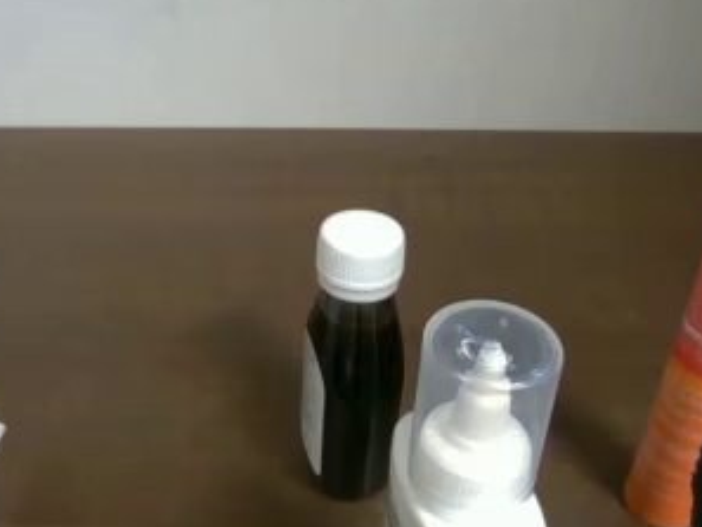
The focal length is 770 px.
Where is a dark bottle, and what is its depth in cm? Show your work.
Location: (351, 360)
Edges: (303, 352), (402, 356)
Size in pixels = √((402 - 303)² + (356 - 352)²) = 99 px
True size ≈ 3.6 cm
Depth = focal length · true size / size in pixels = 770 · 3.6 / 99 = 28.0 cm
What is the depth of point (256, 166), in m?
0.569
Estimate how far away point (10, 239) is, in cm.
47.7
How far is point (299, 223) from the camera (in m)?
0.494
